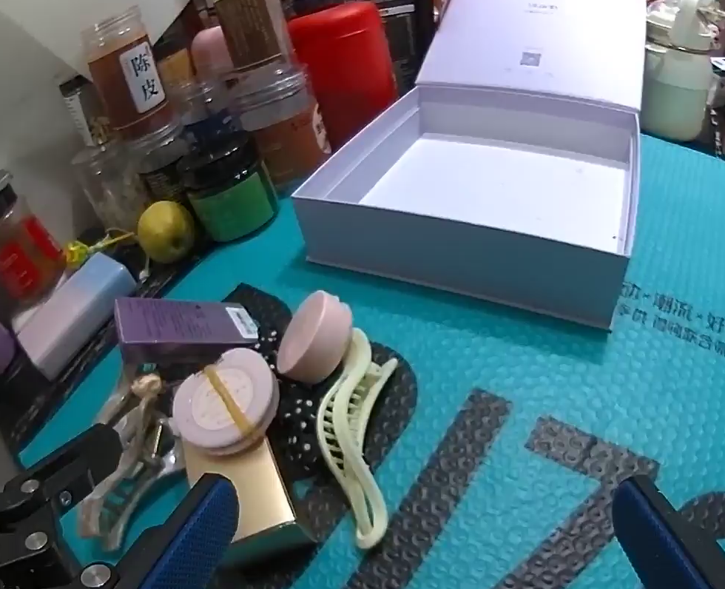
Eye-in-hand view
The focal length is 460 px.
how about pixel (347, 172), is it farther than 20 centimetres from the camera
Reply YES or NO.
YES
